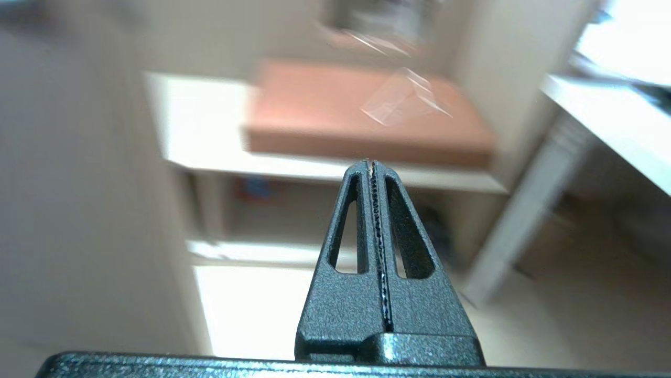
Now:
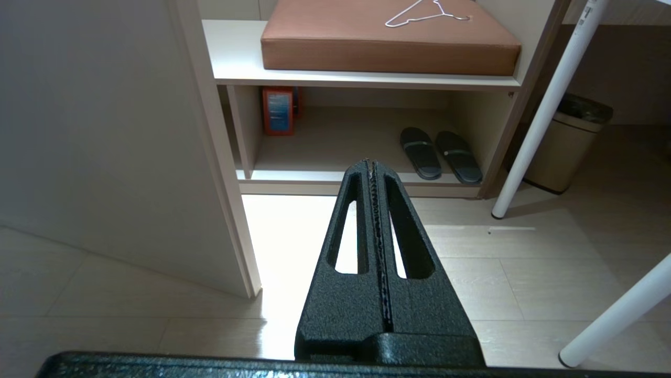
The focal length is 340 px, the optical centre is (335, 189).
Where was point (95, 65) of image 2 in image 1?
[53, 211]
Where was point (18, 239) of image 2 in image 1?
out of view
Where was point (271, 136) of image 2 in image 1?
[245, 198]
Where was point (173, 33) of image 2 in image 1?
[151, 205]
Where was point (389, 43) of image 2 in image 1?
[375, 136]
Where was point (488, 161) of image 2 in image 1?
[465, 243]
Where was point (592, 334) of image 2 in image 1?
out of view
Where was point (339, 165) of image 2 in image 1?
[315, 236]
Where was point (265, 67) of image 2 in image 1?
[245, 149]
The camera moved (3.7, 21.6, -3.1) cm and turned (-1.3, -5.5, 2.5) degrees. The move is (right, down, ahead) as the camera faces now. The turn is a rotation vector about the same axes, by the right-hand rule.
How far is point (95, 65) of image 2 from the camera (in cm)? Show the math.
In image 1: (53, 211)
Lens distortion: small
Corrected for the turn = (53, 211) rotated by (1.3, 5.5, -2.5) degrees = (105, 213)
Shift in y = 213 - 65 = 148 px
Pixels from centre = 213 - 189 = 24 px
Depth = (focal length * move down - pixels from centre * move ahead) / shift = (340 * 21.6 - 24 * (-3.1)) / 148 = (7344 - (-74.4)) / 148 = 7418.4 / 148 = 50.1 cm
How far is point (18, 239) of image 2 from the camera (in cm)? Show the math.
In image 1: out of view, so can't triangulate
Depth by eye ≈ 100.1 cm
